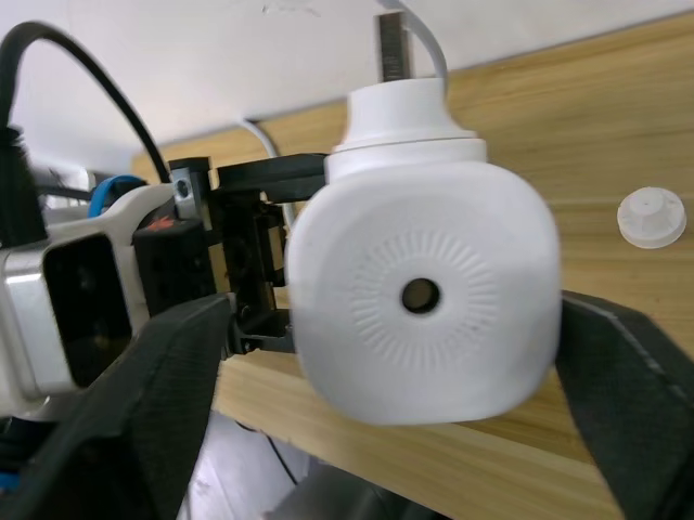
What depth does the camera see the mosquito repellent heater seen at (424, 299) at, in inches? 3.4 in
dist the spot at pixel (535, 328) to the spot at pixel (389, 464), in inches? 9.3 in
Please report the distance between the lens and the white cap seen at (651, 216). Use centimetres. 20.3 cm
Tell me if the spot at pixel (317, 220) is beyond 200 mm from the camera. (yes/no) No
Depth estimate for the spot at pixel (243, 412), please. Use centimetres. 38.4 cm
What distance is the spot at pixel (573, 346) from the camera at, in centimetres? 8.6 cm
